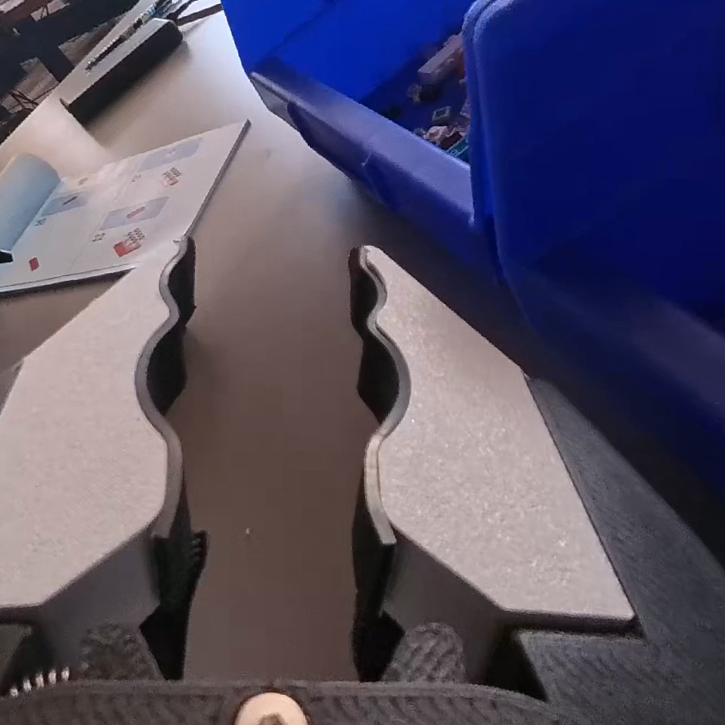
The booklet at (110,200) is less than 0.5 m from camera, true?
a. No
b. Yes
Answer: b
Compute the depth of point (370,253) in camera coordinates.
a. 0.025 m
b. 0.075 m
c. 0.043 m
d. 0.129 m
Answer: d
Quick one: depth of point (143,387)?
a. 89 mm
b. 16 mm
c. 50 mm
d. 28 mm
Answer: a
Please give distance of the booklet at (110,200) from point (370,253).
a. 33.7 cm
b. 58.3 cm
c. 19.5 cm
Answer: a
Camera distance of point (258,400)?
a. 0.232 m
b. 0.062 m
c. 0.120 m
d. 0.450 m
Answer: a
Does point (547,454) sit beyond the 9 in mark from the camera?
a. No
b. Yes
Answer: a
